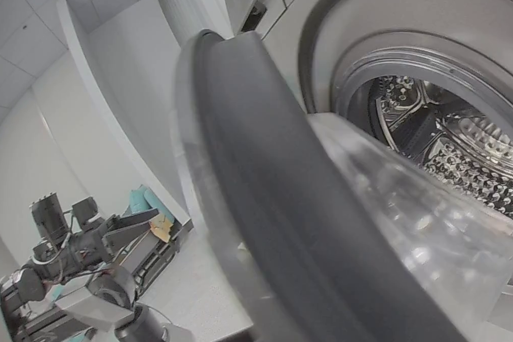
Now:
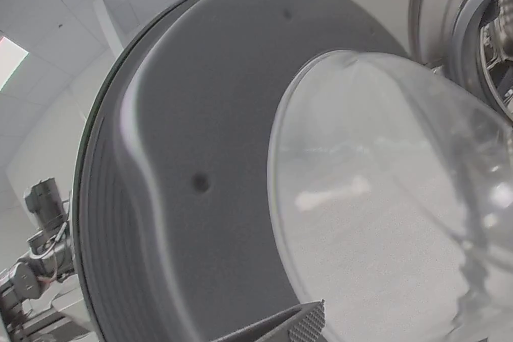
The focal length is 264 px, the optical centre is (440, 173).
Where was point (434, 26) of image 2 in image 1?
[324, 99]
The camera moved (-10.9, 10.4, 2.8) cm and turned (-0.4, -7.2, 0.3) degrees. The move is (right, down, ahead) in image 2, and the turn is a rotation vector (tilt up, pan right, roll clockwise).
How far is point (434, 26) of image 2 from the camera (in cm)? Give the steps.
Same point in image 1: (324, 99)
Lens distortion: too large to triangulate
Estimated depth ≈ 33.4 cm
